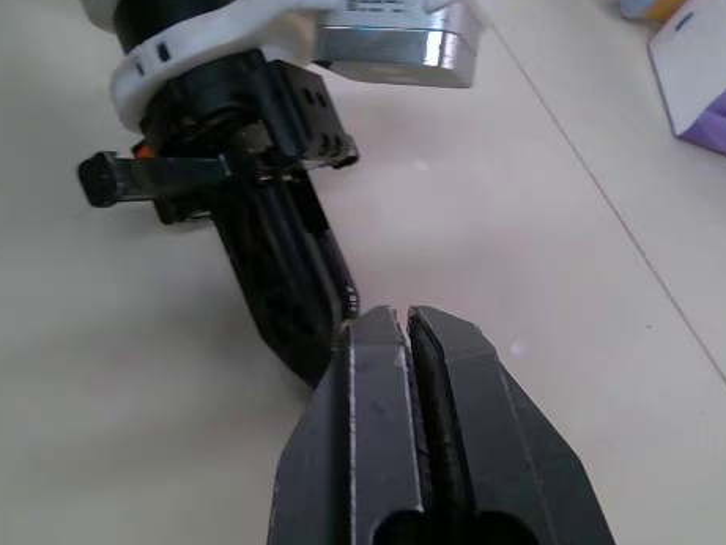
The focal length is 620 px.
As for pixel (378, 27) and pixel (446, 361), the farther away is pixel (378, 27).
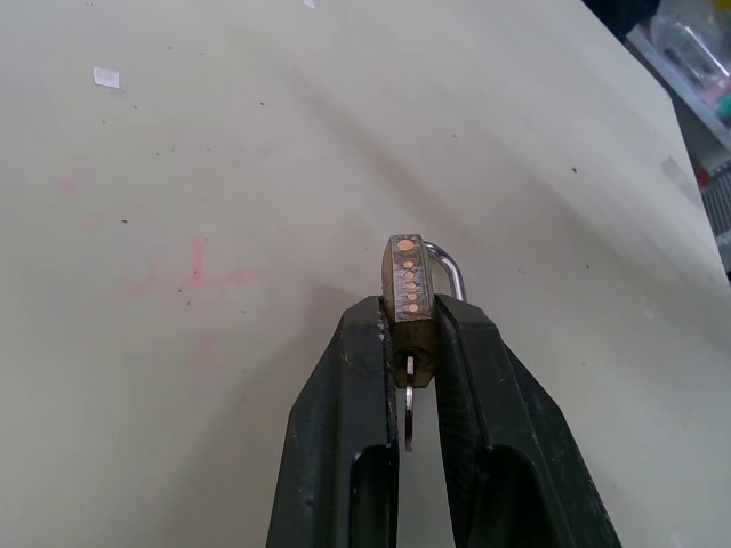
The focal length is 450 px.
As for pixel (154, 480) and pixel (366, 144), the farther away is pixel (366, 144).
